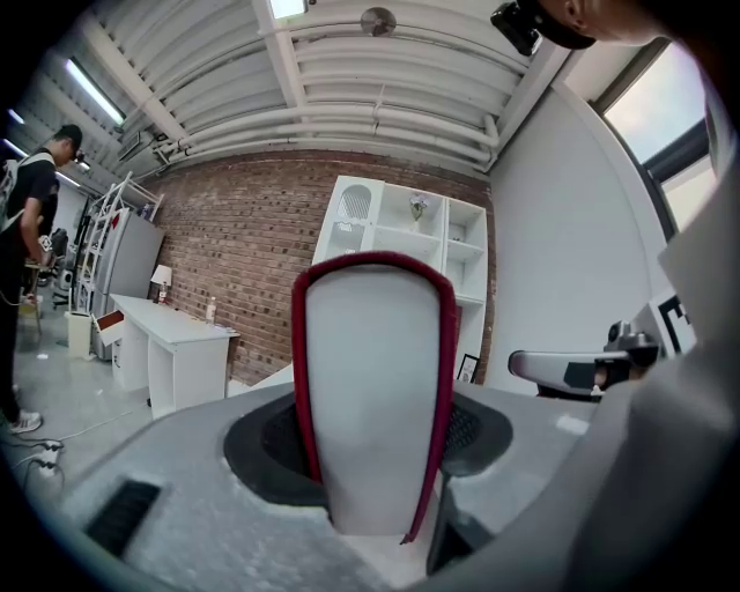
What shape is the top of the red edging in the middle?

A rounded arch

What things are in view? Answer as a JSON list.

["white desk", "table lamp", "bottle", "white shelf unit", "refrigerator", "person in a black cap", "window", "ceiling lights"]

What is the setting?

It is an indoor room with a brick wall, white furniture and exposed ceiling pipes.

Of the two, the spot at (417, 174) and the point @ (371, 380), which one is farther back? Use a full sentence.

When the spot at (417, 174) and the point @ (371, 380) are compared by camera distance, the farther is the spot at (417, 174).

